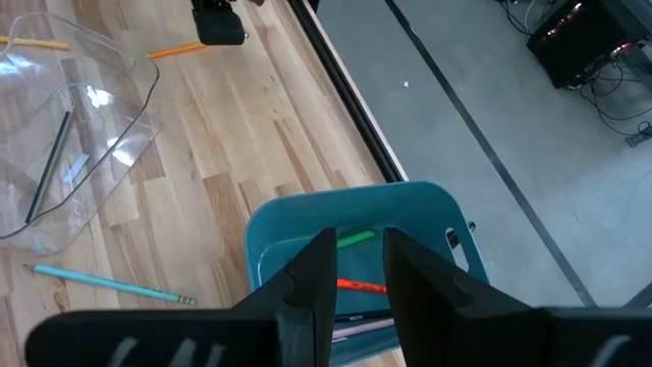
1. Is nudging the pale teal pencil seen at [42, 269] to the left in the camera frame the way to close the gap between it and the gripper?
no
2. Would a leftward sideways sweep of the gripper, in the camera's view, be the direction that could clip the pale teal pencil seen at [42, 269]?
yes
